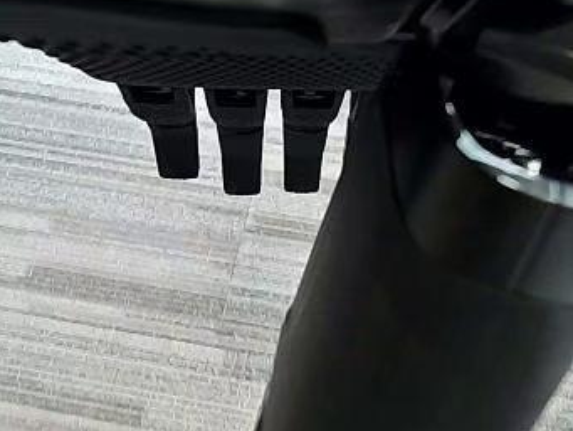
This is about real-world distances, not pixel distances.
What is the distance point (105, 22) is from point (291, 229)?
660mm

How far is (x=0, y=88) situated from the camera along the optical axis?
2.801 ft

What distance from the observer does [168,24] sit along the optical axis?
0.201 feet

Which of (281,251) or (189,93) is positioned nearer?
(189,93)

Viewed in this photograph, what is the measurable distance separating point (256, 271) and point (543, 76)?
65.5cm

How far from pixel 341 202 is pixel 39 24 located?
0.044m

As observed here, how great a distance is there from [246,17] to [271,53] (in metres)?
0.012

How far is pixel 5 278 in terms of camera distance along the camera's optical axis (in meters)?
0.719

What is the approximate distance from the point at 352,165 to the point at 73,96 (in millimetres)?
875

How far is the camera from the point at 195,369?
65.5 centimetres

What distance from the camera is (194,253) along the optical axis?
0.718 metres

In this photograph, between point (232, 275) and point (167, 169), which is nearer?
point (167, 169)

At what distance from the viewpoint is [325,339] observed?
6.8 cm

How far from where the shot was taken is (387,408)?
0.065 metres

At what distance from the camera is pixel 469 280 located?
55 mm

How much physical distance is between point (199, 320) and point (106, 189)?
251 millimetres

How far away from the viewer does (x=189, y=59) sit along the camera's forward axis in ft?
0.252

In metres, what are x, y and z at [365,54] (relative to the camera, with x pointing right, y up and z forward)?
(0.011, 0.022, 0.068)

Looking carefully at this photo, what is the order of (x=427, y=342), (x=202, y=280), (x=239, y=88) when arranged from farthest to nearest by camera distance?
(x=202, y=280) → (x=239, y=88) → (x=427, y=342)

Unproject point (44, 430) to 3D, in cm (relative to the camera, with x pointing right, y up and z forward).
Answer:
(-29.5, -26.0, 64.0)

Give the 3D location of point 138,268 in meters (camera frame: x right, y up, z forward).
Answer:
(-0.206, -0.073, 0.714)

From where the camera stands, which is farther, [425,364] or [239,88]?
[239,88]

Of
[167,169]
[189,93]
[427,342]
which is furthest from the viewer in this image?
[167,169]
